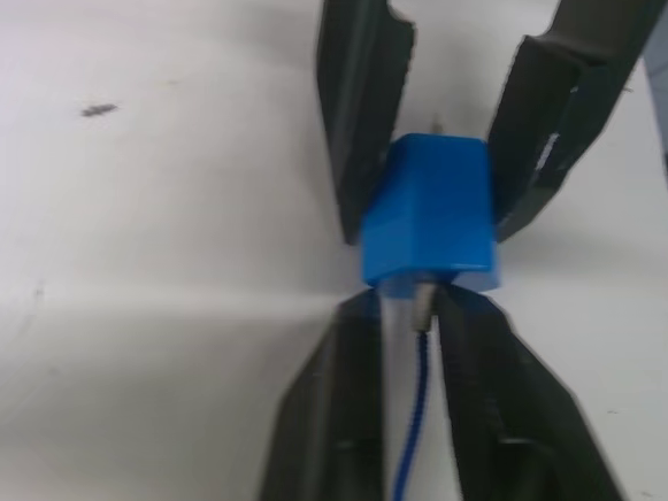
The distance between the lens and the blue block is 3.4 inches.
Width-wise, the blue block comes in at 1.0 inches.
